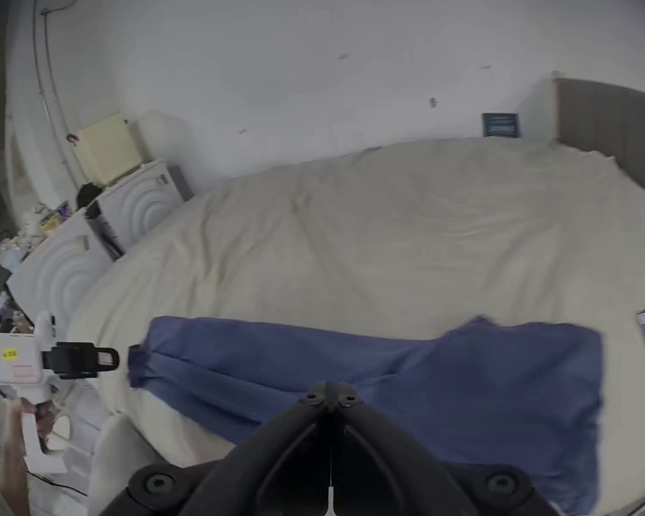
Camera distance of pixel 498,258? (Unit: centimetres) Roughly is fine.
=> about 30 centimetres
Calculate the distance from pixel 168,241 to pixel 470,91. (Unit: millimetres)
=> about 1369 millimetres
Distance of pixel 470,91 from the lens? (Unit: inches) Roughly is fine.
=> about 31 inches
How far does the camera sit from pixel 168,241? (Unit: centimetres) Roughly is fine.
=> about 81 centimetres
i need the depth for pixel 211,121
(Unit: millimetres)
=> about 1234 millimetres
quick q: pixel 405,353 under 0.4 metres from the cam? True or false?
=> true
